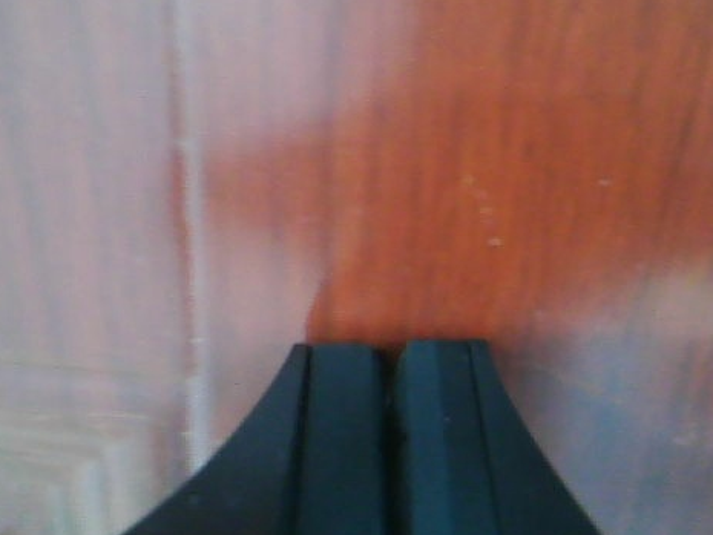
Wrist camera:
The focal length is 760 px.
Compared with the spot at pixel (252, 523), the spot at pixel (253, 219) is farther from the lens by 0.04 m.
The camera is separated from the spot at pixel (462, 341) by 0.11 m.
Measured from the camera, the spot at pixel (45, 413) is 0.14 m away.
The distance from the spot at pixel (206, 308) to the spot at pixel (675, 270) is 0.07 m.
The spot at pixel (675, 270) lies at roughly 0.11 m from the camera.
